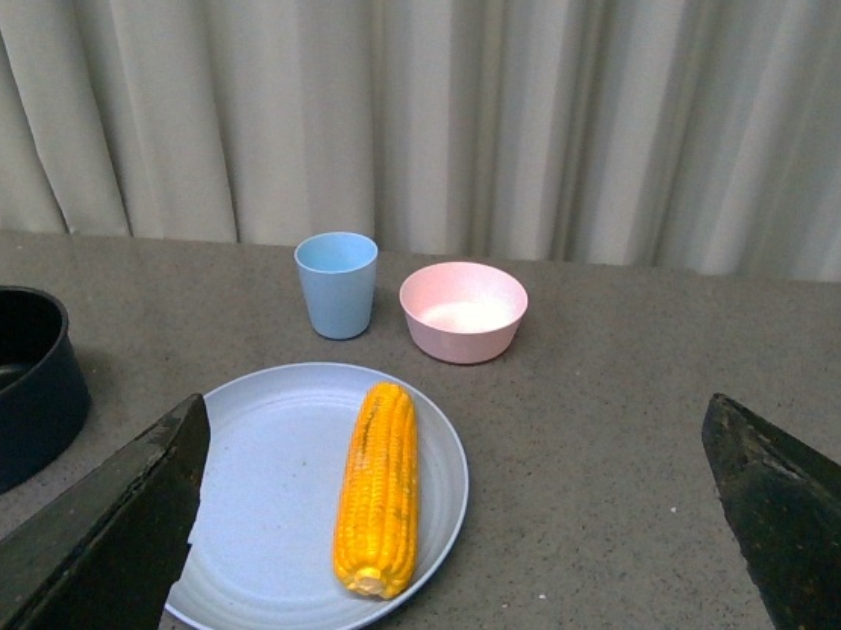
What's the spatial distance between the corn at (x=375, y=535) and the plate at (x=258, y=570) (millimetres)? Roughly is fine. Reply in plain English.
About 83 millimeters apart.
How wide does the corn measure (millimetres)? Roughly is fine. Reply in plain English.
Something like 46 millimeters.
